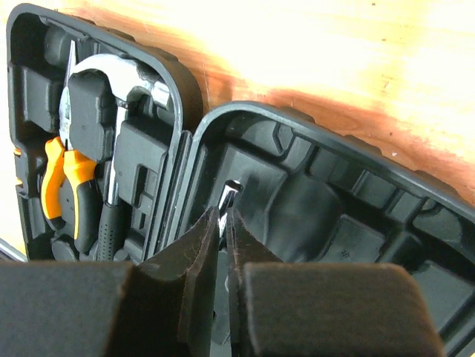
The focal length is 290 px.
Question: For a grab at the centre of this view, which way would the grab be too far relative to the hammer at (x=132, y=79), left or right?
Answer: right

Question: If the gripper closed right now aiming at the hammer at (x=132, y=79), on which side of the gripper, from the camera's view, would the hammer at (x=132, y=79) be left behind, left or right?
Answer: left

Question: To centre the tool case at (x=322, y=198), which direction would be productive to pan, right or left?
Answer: right

